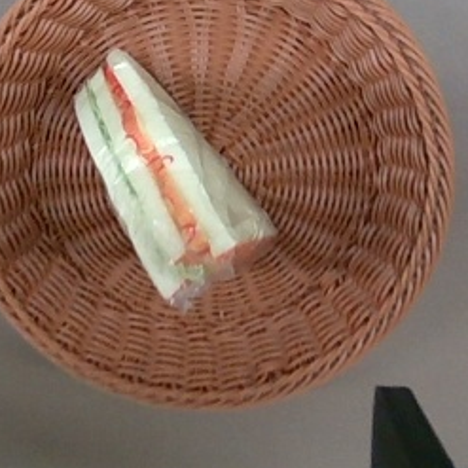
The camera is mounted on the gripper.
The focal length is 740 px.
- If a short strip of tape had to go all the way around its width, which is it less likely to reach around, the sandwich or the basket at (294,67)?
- The basket.
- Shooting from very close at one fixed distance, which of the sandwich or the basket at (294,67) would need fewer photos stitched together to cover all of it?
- The sandwich.
